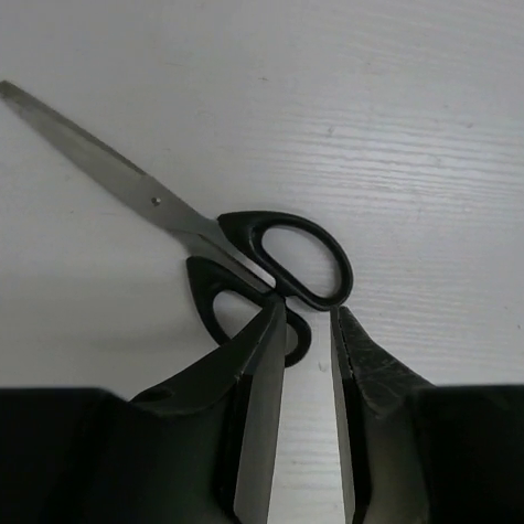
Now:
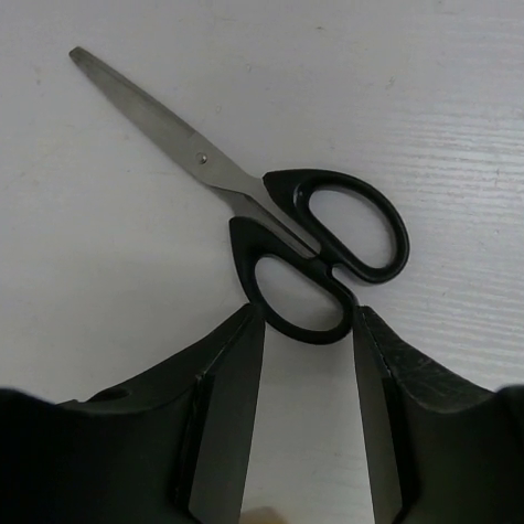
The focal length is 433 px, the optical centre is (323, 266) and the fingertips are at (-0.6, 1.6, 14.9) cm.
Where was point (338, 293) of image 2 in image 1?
[293, 322]
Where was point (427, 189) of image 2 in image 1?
[362, 225]
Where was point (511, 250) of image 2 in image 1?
[431, 275]
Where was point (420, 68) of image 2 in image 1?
[354, 121]
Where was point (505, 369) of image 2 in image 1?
[430, 371]
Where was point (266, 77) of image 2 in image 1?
[214, 123]
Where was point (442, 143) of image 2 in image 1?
[374, 186]
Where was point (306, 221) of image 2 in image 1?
[260, 258]
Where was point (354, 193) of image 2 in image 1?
[303, 232]
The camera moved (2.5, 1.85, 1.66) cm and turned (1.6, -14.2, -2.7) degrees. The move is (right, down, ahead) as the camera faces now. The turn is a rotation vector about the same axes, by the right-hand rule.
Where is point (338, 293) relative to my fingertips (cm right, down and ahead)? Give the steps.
Match in image 1: (293, 322)
Lens distortion: small
Corrected for the turn = (293, 322) rotated by (-1.6, 14.2, 2.7) degrees = (398, 336)
Shift in x = 398 - 338 = 60 px
Pixels from centre = 398 - 323 = 75 px
Depth = (focal length * move right - pixels from centre * move ahead) / shift = (433 * 2.5 - 75 * 1.66) / 60 = (1082.5 - 124.5) / 60 = 958 / 60 = 16.0 cm
Right of the camera = (x - centre x) * depth / focal length = (338 - 323) * 16.0 / 433 = 0.6 cm
Down from the camera = (y - centre y) * depth / focal length = (293 - 266) * 16.0 / 433 = 1.0 cm
From the fingertips = (right, down, depth) - fingertips = (0.6, 1.0, 16.0) - (-0.6, 1.6, 14.9) = (1.2, -0.6, 1.1) cm
Is that point where the fingertips would close? maybe
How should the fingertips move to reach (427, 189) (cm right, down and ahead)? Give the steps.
Match in image 1: (362, 225)
Lens distortion: small
Corrected for the turn = (362, 225) rotated by (-1.6, 14.2, 2.7) degrees = (477, 240)
Shift in y = 240 - 189 = 51 px
Pixels from centre = 240 - 266 = -26 px
Depth = (focal length * move down - pixels from centre * move ahead) / shift = (433 * 1.85 - (-26) * 1.66) / 51 = (801.05 - (-43.16)) / 51 = 844.21 / 51 = 16.6 cm
Right of the camera = (x - centre x) * depth / focal length = (427 - 323) * 16.6 / 433 = 4.0 cm
Down from the camera = (y - centre y) * depth / focal length = (189 - 266) * 16.6 / 433 = -3.0 cm
From the fingertips = (right, down, depth) - fingertips = (4.0, -3.0, 16.6) - (-0.6, 1.6, 14.9) = (4.6, -4.6, 1.7) cm
Is that point where the fingertips would close? no
